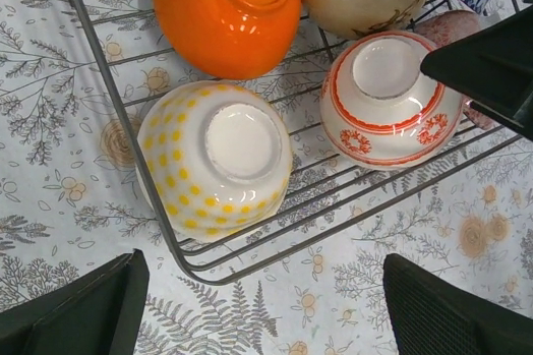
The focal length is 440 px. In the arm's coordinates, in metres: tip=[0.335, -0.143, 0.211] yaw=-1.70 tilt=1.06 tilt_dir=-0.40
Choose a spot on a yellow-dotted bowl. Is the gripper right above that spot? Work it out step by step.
Yellow-dotted bowl: pixel (214, 141)
Where the gripper would land: (151, 257)
Gap right in the image: about 0.022 m
Gap up in the image: about 0.072 m
Image right, in the arm's axes = (cos(yaw), sin(yaw)) = (cos(-1.70), sin(-1.70)) = (-0.129, -0.992)
Image up, in the arm's axes = (-sin(yaw), cos(yaw)) = (0.992, -0.129)
Move = gap right * image right + gap up * image up = 0.022 * (-0.129, -0.992) + 0.072 * (0.992, -0.129) = (0.069, -0.031) m
Target = tip + move = (0.335, -0.143) + (0.069, -0.031) = (0.404, -0.174) m
Length of the move = sqrt(0.069^2 + (-0.031)^2) = 0.076 m
Lined up (within 0.02 m)? 0.076 >= 0.02, so no
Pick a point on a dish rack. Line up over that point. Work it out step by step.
Dish rack: pixel (331, 183)
Where the gripper would land: (151, 257)
Gap right in the image: about 0.159 m
Gap up in the image: about 0.067 m
Image right, in the arm's axes = (cos(yaw), sin(yaw)) = (cos(-1.70), sin(-1.70)) = (-0.129, -0.992)
Image up, in the arm's axes = (-sin(yaw), cos(yaw)) = (0.992, -0.129)
Move = gap right * image right + gap up * image up = 0.159 * (-0.129, -0.992) + 0.067 * (0.992, -0.129) = (0.046, -0.166) m
Target = tip + move = (0.335, -0.143) + (0.046, -0.166) = (0.381, -0.309) m
Length of the move = sqrt(0.046^2 + (-0.166)^2) = 0.172 m
Lined up before moving (within 0.02 m)? 0.172 >= 0.02, so no
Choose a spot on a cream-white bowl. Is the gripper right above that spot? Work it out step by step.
Cream-white bowl: pixel (391, 112)
Where the gripper would land: (151, 257)
Gap right in the image: about 0.142 m
Gap up in the image: about 0.101 m
Image right, in the arm's axes = (cos(yaw), sin(yaw)) = (cos(-1.70), sin(-1.70)) = (-0.129, -0.992)
Image up, in the arm's axes = (-sin(yaw), cos(yaw)) = (0.992, -0.129)
Move = gap right * image right + gap up * image up = 0.142 * (-0.129, -0.992) + 0.101 * (0.992, -0.129) = (0.082, -0.154) m
Target = tip + move = (0.335, -0.143) + (0.082, -0.154) = (0.417, -0.297) m
Length of the move = sqrt(0.082^2 + (-0.154)^2) = 0.174 m
Lined up (within 0.02 m)? 0.174 >= 0.02, so no
